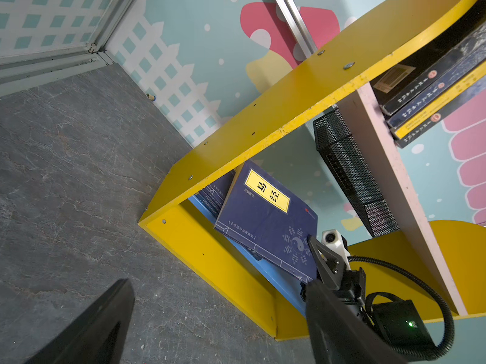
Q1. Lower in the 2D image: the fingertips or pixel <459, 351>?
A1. Pixel <459, 351> is lower in the 2D image.

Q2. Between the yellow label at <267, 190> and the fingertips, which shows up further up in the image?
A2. The yellow label at <267, 190> is further up in the image.

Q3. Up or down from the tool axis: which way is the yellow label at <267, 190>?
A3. You'd move down.

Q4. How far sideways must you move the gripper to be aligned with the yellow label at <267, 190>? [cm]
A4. Estimate: 9.3 centimeters to the right.

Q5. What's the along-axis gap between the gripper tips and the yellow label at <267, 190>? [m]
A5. 0.250 meters.

